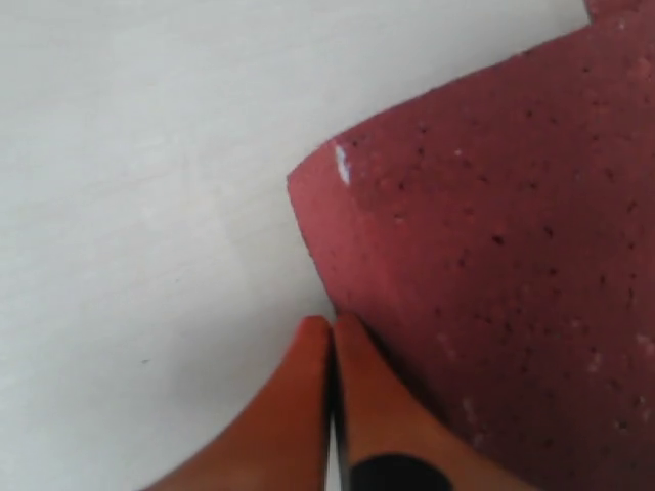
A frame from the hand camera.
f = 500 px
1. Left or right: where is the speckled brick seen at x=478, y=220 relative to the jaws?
Right
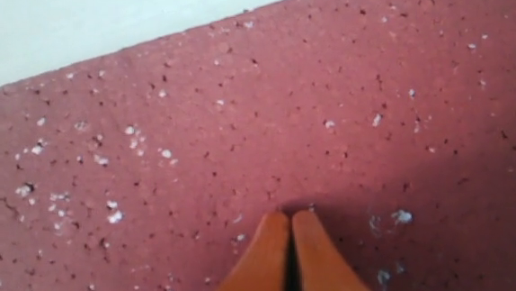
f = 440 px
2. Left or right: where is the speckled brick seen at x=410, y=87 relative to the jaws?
Right
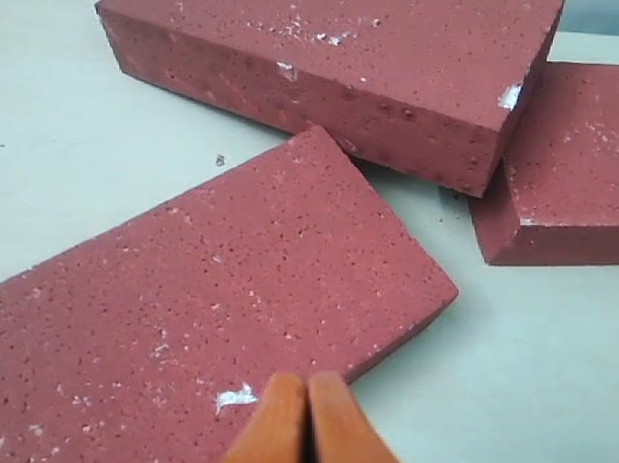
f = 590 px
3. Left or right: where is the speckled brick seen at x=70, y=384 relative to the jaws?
Left
